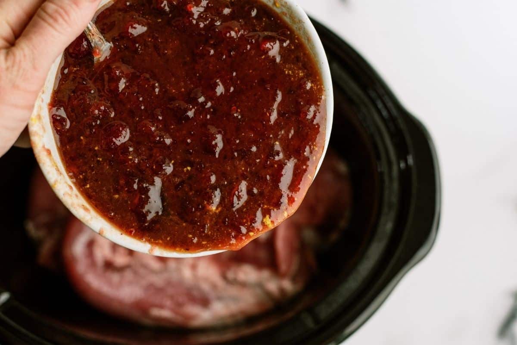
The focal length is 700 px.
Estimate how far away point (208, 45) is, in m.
0.38
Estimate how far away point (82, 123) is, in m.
0.38
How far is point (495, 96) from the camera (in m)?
0.53
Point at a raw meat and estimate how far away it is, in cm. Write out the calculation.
Pixel: (193, 275)
Edge pixels: (40, 262), (337, 234)
Size in pixels = sqrt((337 - 40)^2 + (262 - 234)^2) = 298 px
Actual size ≈ 22.0 cm
Distance from the camera = focal length * actual size / size in pixels = 700 * 22.0 / 298 = 51.7 cm
